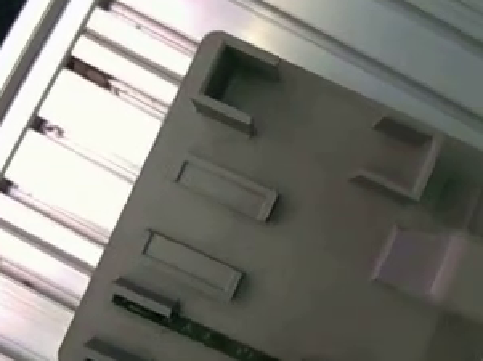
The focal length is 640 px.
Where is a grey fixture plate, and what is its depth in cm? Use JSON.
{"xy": [297, 228], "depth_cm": 35.3}
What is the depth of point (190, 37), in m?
0.36
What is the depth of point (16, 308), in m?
0.36
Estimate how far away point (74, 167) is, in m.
0.36
